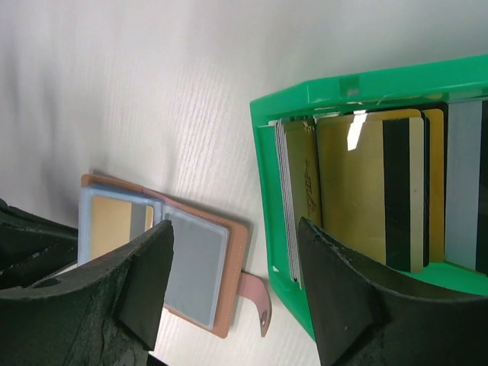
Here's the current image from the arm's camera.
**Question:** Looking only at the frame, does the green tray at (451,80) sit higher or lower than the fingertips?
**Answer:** higher

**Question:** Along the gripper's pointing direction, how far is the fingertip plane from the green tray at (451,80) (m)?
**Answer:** 0.012m

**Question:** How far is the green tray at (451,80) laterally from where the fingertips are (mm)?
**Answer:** 75mm to the right

